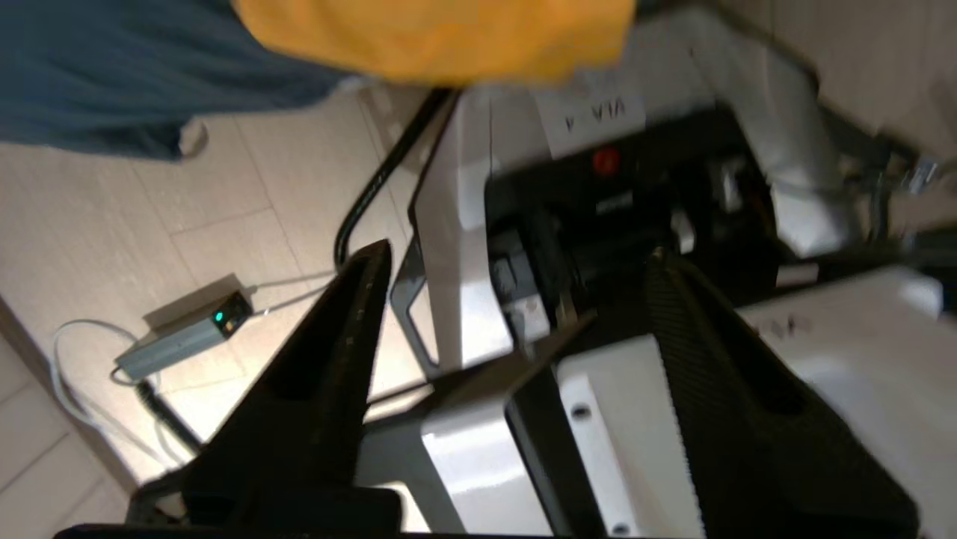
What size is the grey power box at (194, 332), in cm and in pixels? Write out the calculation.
True span ≈ 30.8 cm
Opposite edges: (118, 366), (251, 307)
Span in pixels = √((251 - 118)² + (366 - 307)²) = 145 px
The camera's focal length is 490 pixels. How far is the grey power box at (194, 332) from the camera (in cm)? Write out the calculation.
Depth = focal length × true span / span in pixels = 490 × 30.8 / 145 = 104.1 cm
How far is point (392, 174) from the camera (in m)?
0.86
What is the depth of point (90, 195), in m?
0.90
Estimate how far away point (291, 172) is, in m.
0.87
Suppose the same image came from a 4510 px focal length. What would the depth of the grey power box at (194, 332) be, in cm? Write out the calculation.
Depth = focal length × true span / span in pixels = 4510 × 30.8 / 145 = 958.0 cm
